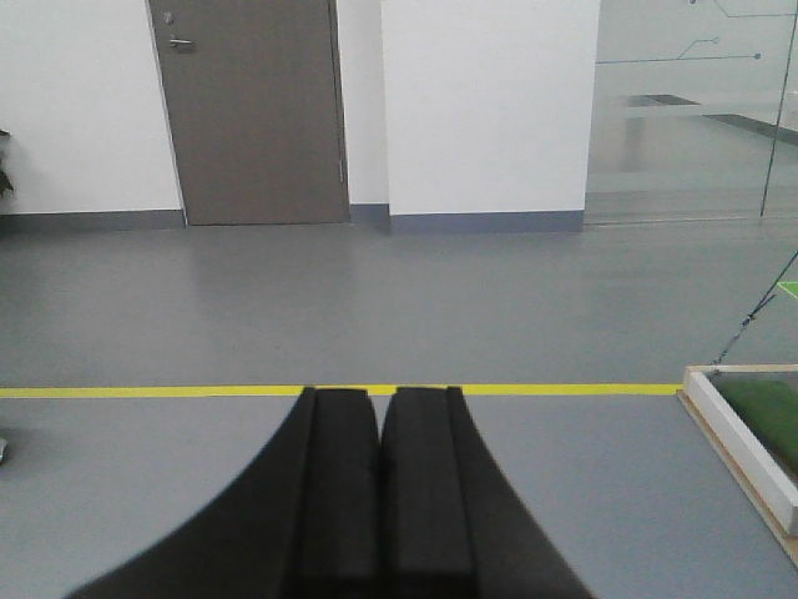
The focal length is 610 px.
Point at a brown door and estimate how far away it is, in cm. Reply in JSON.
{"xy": [248, 112], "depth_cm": 319.6}
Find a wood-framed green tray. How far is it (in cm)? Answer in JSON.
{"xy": [748, 424], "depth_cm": 149.0}
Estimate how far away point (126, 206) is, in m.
3.44
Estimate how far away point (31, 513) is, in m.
1.40
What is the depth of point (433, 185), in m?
3.03
